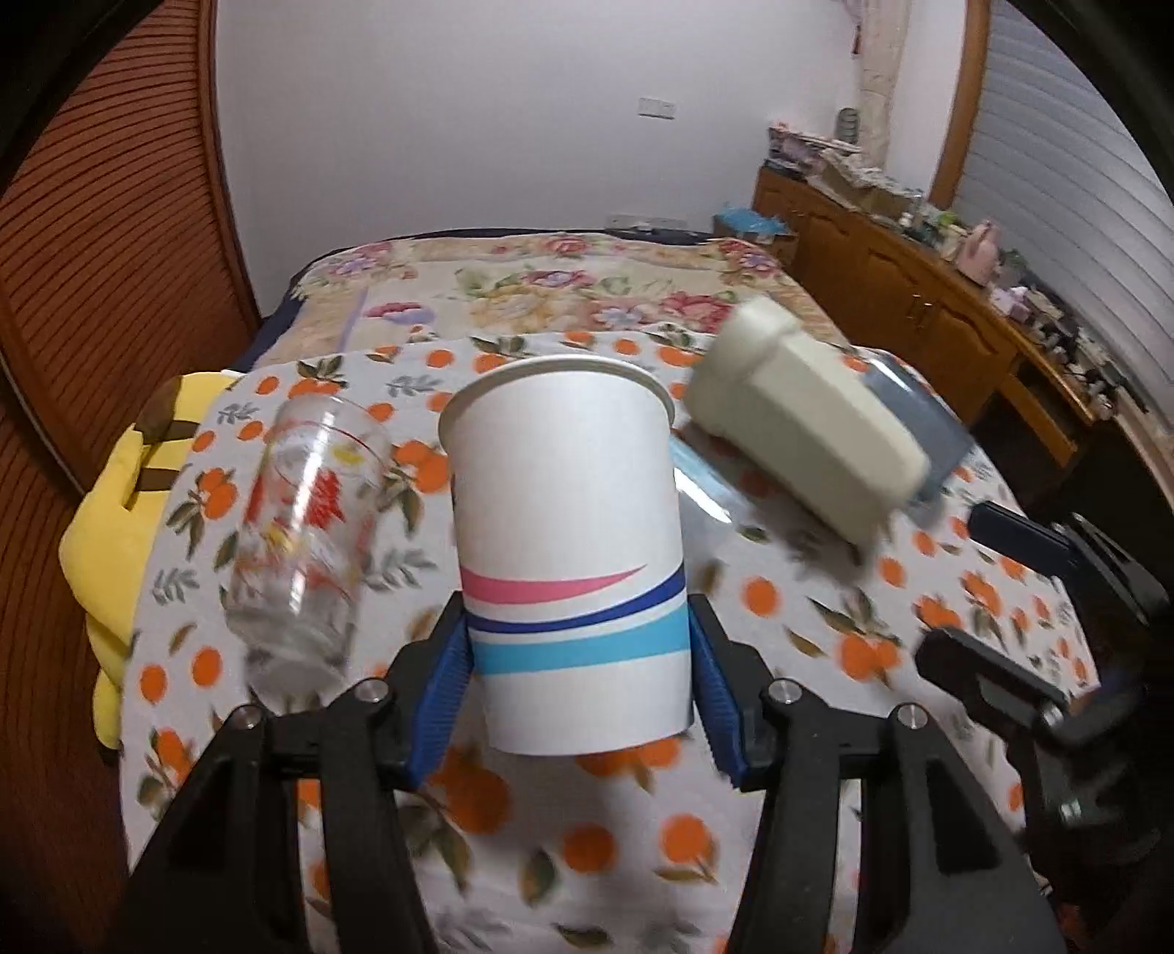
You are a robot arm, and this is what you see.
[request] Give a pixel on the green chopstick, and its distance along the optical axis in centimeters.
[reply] Not in view
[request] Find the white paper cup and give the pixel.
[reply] column 566, row 544
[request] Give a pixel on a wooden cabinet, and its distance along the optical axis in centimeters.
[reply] column 918, row 287, 109.6cm
